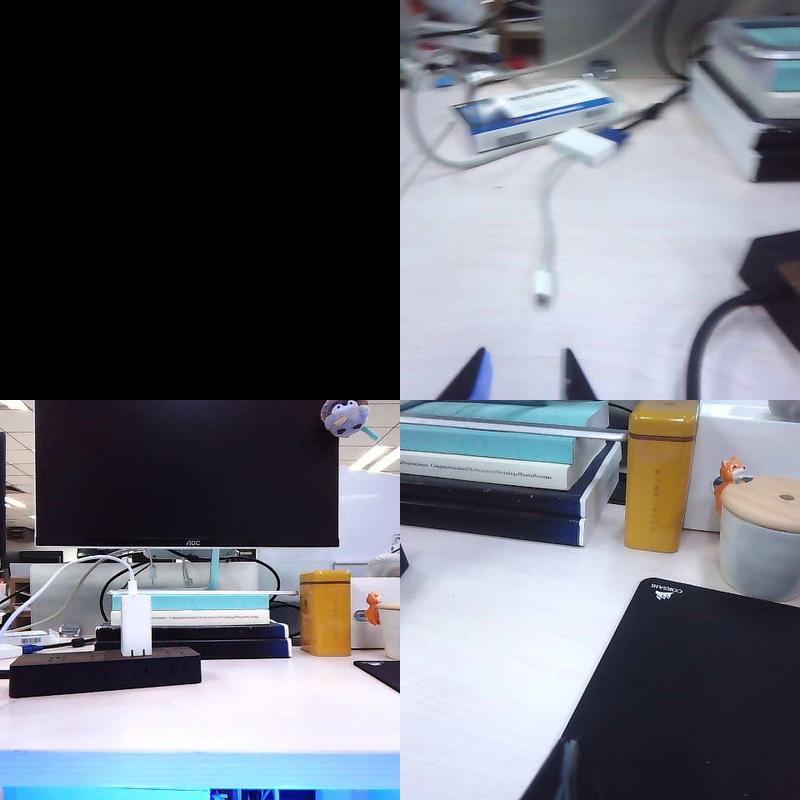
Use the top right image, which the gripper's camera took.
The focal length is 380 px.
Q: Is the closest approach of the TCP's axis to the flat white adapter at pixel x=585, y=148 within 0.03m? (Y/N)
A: N
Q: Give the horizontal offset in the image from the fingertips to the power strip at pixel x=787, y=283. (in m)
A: 0.139 to the right
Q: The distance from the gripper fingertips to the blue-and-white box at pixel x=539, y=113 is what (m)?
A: 0.373
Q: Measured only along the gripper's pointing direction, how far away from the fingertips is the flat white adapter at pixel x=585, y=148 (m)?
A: 0.298
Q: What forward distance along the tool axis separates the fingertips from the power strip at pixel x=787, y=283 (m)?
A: 0.106
